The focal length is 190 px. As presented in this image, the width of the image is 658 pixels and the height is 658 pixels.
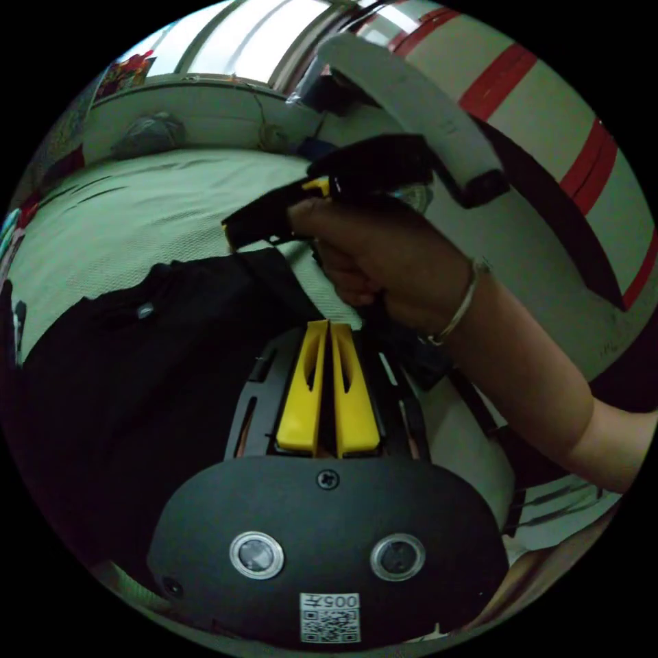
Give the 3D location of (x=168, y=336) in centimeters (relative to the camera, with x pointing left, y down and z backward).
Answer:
(31.2, 0.5, -28.8)

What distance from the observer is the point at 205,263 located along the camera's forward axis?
41.2cm

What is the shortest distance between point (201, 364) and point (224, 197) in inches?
28.64

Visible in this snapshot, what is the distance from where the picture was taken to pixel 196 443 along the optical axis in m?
0.24

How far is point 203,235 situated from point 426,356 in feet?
2.42

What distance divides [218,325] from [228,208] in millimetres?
532

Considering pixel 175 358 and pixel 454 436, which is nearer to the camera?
pixel 175 358

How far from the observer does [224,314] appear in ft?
1.19

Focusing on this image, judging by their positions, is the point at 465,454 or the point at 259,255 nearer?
the point at 259,255

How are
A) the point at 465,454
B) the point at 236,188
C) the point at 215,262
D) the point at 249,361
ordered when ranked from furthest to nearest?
the point at 465,454
the point at 236,188
the point at 215,262
the point at 249,361

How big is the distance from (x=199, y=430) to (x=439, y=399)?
75.99 inches

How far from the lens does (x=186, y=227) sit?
17.45 inches

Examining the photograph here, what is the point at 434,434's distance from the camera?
1.40 meters

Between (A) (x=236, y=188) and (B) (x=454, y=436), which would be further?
(B) (x=454, y=436)

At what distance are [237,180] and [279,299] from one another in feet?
2.91

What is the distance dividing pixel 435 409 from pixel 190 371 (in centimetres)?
185.8

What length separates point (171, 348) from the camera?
28.1 centimetres

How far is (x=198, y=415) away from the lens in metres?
0.27

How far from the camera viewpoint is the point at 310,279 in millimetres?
545

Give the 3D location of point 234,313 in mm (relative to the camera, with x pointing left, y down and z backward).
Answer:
(208, -44, -377)

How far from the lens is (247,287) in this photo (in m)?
0.42

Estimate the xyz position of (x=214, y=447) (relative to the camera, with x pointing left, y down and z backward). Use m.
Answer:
(0.197, 0.188, -0.250)

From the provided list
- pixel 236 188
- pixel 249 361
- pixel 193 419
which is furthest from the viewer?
pixel 236 188
